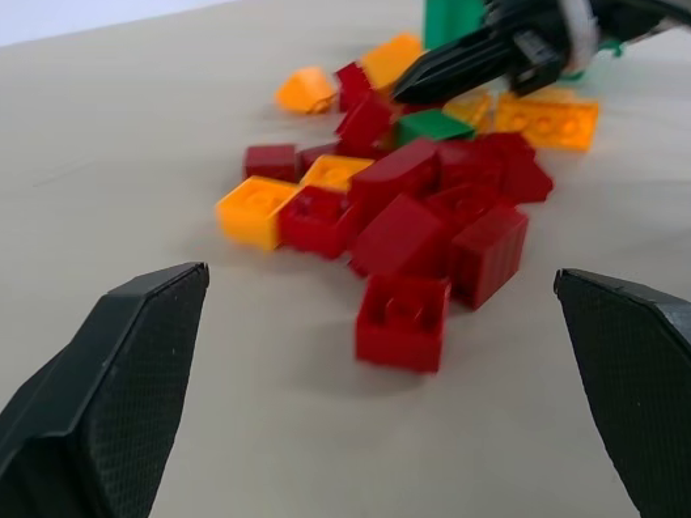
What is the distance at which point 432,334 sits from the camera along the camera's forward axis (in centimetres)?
18.0

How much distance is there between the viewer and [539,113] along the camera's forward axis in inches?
12.66

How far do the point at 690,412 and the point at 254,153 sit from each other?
264mm

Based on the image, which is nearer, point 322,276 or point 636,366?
point 636,366

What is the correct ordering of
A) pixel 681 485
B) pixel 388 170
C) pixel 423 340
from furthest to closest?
pixel 388 170 → pixel 423 340 → pixel 681 485

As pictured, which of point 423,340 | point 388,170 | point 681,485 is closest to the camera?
point 681,485

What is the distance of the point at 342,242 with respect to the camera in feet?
0.790

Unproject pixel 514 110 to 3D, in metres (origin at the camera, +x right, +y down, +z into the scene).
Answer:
(0.107, -0.094, 0.324)

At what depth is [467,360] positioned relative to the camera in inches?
7.65

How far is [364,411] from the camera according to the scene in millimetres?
177

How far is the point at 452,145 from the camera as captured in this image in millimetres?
268

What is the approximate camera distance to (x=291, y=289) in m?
0.235

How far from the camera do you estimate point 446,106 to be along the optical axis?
0.331 metres

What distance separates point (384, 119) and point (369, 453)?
205 mm

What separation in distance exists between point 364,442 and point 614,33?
0.906 feet

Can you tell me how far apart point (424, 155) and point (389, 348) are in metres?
0.112

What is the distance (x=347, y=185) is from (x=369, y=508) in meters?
0.157

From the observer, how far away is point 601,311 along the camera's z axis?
3.43 inches

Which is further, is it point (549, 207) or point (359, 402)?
point (549, 207)

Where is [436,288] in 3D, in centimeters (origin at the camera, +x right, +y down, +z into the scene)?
(3.3, 1.1, 18.8)

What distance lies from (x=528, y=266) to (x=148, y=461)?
204 mm

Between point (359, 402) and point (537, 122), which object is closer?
point (359, 402)

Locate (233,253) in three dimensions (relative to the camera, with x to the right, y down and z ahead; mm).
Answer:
(-56, -3, 259)
